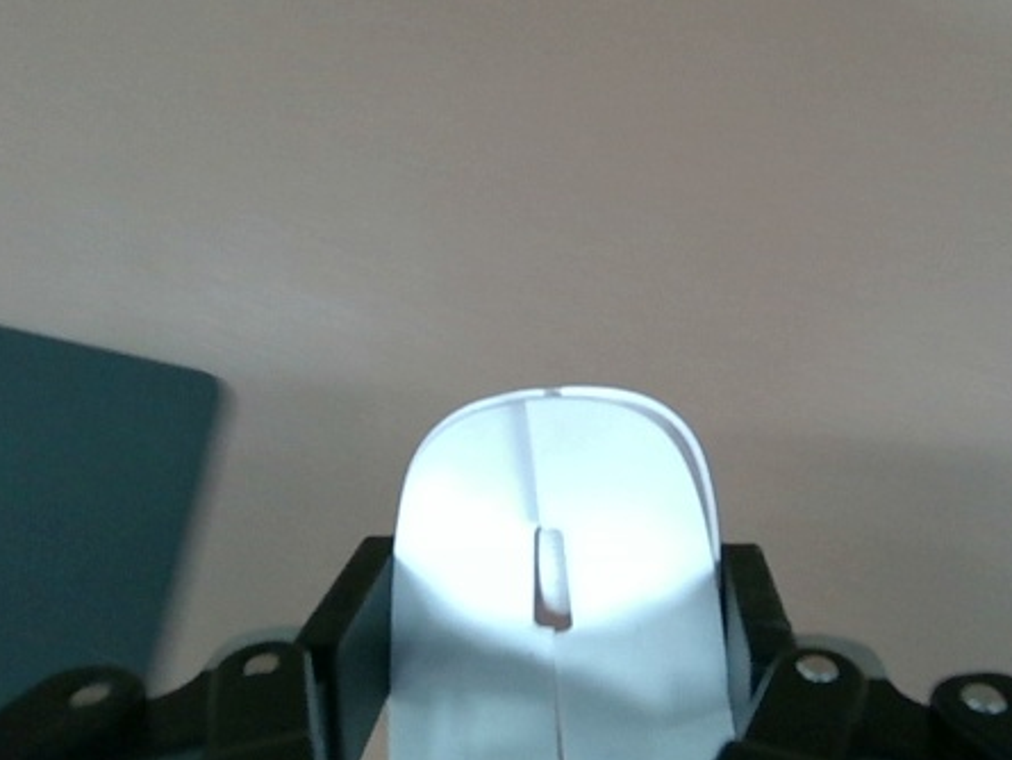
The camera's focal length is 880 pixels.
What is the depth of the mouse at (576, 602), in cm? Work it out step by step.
Real span ≈ 5.3 cm
Edge pixels: (392, 602), (719, 602)
Apparent span = 719 − 392 = 327 px
Distance from the camera = focal length × real span / apparent span = 880 × 5.3 / 327 = 14.3 cm
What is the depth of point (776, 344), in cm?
32.3
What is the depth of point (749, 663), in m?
0.125
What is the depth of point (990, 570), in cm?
31.0
